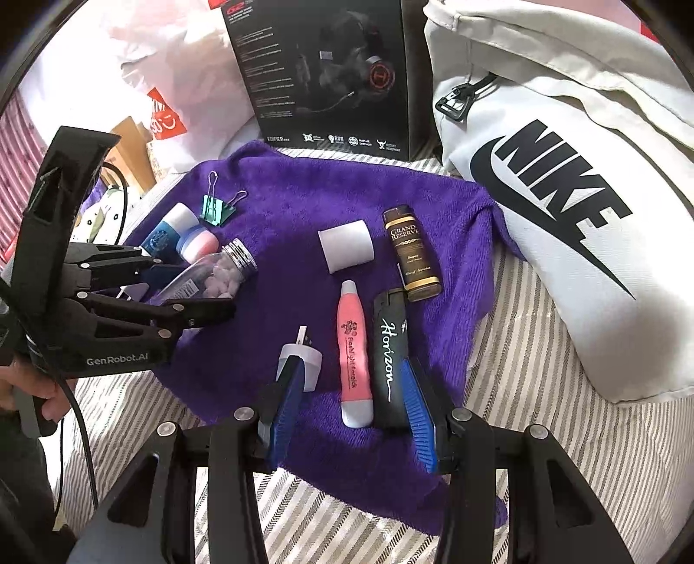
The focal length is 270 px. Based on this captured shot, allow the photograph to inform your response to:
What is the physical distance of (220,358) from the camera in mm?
163

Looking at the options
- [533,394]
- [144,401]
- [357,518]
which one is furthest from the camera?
[144,401]

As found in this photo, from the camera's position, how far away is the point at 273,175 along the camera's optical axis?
241 millimetres

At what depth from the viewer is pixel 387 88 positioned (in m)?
0.195

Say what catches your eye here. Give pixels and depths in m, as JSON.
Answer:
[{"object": "pink pen", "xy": [355, 360], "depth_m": 0.140}]

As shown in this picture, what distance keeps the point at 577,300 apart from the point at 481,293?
2.63 inches

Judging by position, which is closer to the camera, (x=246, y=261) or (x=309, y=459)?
(x=309, y=459)

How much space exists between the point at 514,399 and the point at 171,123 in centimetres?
45.4

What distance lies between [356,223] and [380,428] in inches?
4.91

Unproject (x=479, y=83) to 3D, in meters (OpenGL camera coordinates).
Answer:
(0.101, 0.169, -0.145)

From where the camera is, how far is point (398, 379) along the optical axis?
0.129 m

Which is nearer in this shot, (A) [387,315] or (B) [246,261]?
(A) [387,315]

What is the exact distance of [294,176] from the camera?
23.2cm

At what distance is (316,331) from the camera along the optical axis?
164mm

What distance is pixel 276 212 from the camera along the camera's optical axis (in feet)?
0.766

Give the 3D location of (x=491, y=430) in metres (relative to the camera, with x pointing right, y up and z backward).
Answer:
(0.042, -0.041, -0.065)

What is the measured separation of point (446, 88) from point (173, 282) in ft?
0.912

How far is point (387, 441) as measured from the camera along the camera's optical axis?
119 millimetres
